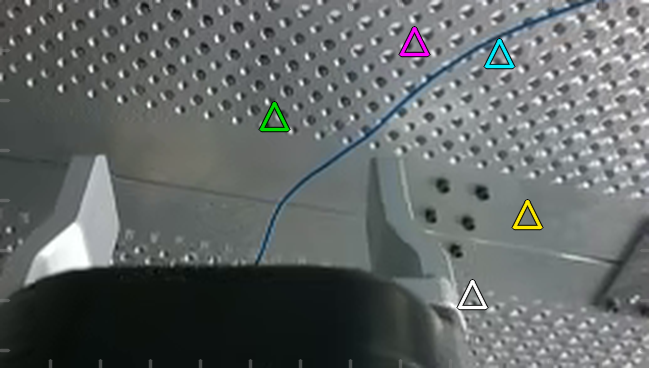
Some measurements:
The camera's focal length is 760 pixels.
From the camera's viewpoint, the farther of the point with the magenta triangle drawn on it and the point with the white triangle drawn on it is the point with the white triangle drawn on it.
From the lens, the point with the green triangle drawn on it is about 52.9 cm away.
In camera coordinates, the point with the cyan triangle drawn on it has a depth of 50.2 cm.
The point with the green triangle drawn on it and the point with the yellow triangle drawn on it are 20.8 cm apart.
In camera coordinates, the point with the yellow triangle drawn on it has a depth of 58.2 cm.
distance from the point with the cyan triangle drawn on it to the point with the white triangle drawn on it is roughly 22.1 cm
